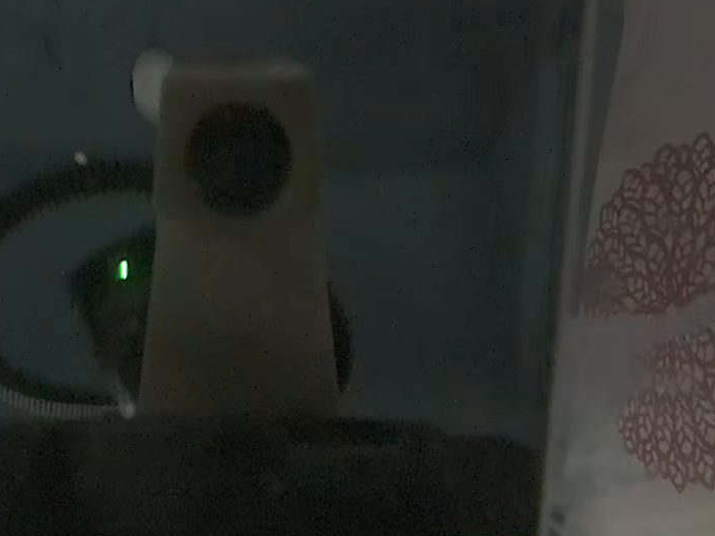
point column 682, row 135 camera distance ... 10.1 centimetres
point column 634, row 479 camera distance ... 10.4 centimetres
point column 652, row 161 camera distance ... 10.1 centimetres
